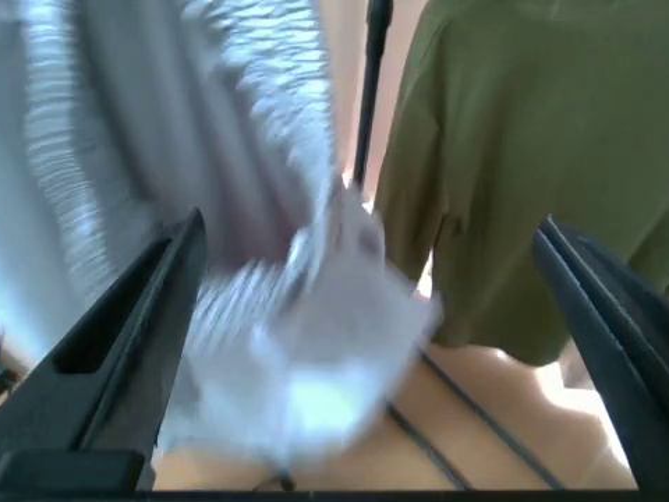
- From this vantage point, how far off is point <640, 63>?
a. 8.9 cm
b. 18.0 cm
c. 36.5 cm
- c
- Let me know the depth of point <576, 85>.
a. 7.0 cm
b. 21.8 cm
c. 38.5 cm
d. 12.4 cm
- c
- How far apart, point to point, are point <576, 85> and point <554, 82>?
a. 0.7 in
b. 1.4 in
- a
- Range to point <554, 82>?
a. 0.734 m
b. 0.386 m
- b
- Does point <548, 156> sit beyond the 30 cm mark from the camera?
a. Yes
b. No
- a
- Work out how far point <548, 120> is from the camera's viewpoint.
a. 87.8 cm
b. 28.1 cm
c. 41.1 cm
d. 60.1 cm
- c
